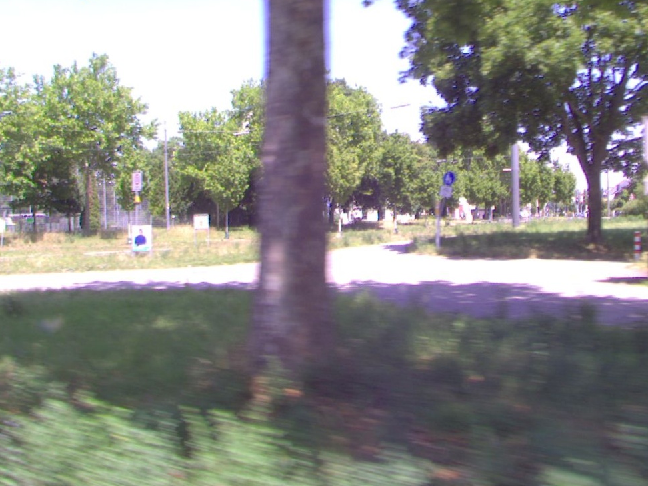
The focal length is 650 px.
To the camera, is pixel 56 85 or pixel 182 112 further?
pixel 182 112

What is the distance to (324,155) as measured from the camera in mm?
4924

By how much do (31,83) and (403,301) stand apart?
47.9 metres

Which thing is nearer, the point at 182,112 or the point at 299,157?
the point at 299,157

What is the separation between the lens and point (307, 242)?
4818 mm

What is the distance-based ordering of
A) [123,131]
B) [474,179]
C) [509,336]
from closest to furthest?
[509,336], [123,131], [474,179]

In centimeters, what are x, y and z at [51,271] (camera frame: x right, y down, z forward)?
(-799, 78, 2016)

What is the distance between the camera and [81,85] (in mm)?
50598

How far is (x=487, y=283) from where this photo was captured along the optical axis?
1460 cm

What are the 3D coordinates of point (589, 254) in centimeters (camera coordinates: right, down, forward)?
(912, 37, 2180)

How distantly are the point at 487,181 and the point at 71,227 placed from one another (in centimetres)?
4591

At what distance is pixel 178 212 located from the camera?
6874 centimetres

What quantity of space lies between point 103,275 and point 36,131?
124 ft

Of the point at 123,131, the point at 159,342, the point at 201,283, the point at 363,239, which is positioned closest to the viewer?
the point at 159,342

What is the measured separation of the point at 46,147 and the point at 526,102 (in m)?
40.5

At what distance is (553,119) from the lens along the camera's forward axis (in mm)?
22887

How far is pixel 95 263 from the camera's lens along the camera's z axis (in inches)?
819

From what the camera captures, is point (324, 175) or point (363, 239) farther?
point (363, 239)

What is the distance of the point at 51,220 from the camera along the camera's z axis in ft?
195

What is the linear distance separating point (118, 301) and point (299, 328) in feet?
27.3

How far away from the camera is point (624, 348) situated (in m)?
6.54

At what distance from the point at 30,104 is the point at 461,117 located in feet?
115

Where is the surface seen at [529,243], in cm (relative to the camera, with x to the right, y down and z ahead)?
(803, 1, 2499)
